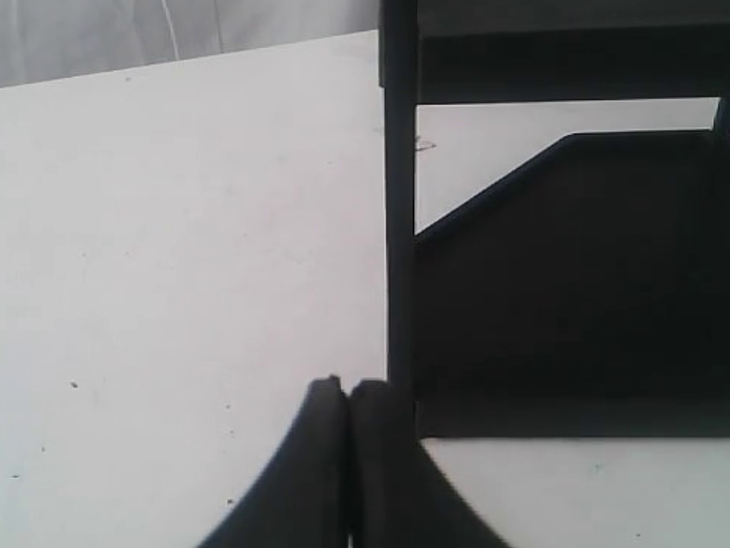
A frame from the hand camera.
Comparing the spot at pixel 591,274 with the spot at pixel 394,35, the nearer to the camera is the spot at pixel 394,35.
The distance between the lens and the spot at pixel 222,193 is 540 millimetres.
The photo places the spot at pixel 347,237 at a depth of 486 millimetres.
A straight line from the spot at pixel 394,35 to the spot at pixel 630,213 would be 268 millimetres long.
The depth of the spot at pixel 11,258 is 482 millimetres.
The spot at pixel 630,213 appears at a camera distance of 475 millimetres.
